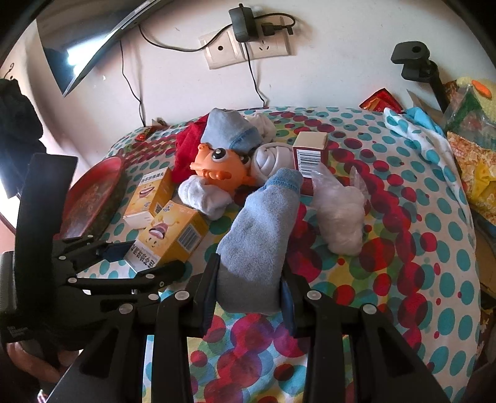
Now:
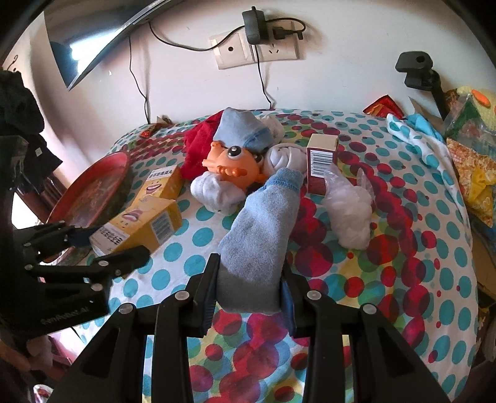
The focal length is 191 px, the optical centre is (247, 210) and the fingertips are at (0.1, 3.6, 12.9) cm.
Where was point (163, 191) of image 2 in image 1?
[157, 194]
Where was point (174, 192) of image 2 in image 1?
[168, 194]
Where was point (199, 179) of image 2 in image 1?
[184, 184]
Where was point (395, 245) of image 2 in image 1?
[391, 250]
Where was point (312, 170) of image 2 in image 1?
[299, 170]
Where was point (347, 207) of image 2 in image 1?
[336, 210]
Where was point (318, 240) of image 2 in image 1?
[307, 244]
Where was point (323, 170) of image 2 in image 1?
[311, 170]
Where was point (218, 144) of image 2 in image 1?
[205, 146]
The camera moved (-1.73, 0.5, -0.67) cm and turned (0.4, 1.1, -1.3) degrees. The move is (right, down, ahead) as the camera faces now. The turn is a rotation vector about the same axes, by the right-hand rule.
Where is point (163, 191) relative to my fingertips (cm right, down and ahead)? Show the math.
In image 1: (157, 194)
Lens distortion: too large to triangulate
Estimated depth ≈ 22.4 cm
Right of the camera ≈ -10.5 cm
Down from the camera ≈ -2.4 cm
From the fingertips = (right, down, depth) - fingertips = (-10.5, -2.4, 22.4) - (0.1, 3.6, 12.9) = (-10.6, -6.0, 9.5) cm
Between the fingers? no
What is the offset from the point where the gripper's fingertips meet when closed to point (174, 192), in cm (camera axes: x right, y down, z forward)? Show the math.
In image 1: (168, 194)
Lens distortion: too large to triangulate
Estimated depth ≈ 24.6 cm
Right of the camera ≈ -9.9 cm
Down from the camera ≈ -2.4 cm
From the fingertips = (right, down, depth) - fingertips = (-9.9, -2.4, 24.6) - (0.1, 3.6, 12.9) = (-10.0, -6.0, 11.7) cm
Between the fingers? no
